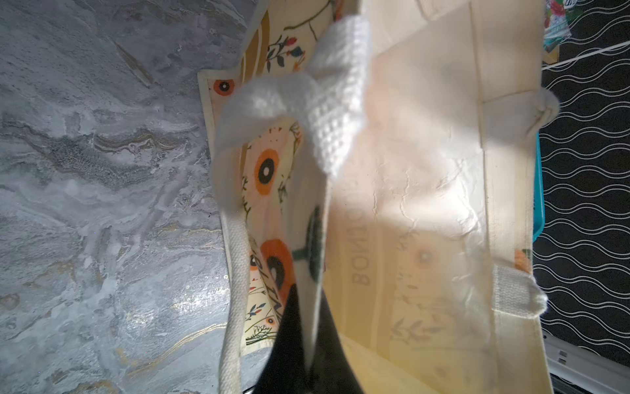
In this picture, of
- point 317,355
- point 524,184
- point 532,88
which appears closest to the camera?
point 317,355

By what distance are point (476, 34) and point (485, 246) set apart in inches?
7.27

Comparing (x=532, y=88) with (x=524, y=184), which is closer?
(x=532, y=88)

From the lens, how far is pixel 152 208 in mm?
263

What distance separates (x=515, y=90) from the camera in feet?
0.602

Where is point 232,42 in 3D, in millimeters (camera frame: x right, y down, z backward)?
(-108, -188, -308)

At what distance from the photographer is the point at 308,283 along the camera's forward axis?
0.236 ft

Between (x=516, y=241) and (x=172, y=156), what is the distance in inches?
15.32

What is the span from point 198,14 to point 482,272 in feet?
1.451

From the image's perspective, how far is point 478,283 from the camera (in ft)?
0.752

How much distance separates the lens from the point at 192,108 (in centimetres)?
28.4

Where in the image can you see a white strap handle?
[334,112]

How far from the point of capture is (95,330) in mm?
239

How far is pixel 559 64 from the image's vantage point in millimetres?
557

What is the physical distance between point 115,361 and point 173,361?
0.192 ft

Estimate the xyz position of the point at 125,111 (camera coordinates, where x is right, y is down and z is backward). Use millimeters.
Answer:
(-211, -79, -251)

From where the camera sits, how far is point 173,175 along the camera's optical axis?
0.274 meters

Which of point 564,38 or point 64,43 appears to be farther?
point 564,38
